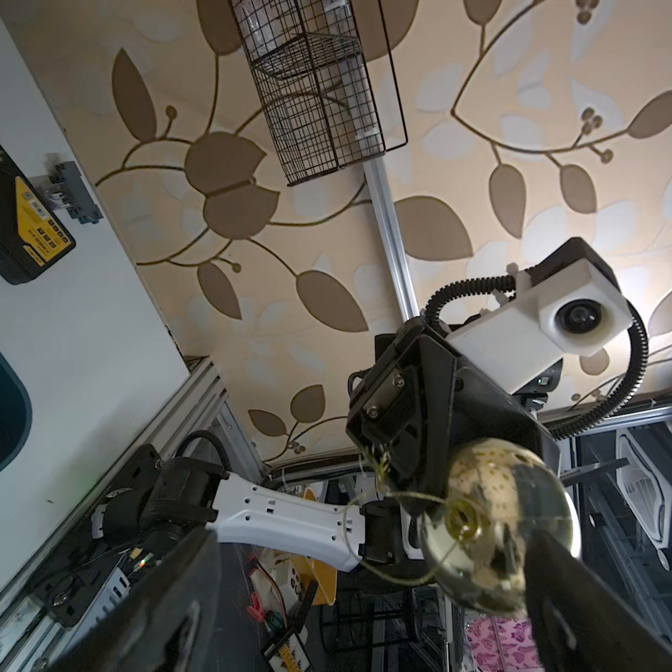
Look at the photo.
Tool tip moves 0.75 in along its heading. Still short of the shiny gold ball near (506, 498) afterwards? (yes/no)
yes

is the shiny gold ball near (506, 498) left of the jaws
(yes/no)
no

